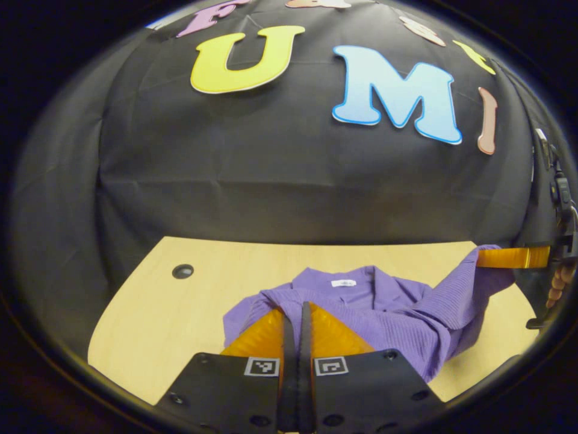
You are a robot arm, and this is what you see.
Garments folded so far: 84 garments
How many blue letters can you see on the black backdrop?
There is one blue letter on the backdrop.

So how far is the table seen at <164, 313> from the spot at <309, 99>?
64.2 cm

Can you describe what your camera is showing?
A purple garment is spread on a light wooden table between robot grippers, with colorful letters on a black cloth backdrop behind it.

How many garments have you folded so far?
84 garments

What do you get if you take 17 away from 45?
Taking 17 away from 45 leaves 28.

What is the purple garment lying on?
It is lying on a light wooden table.

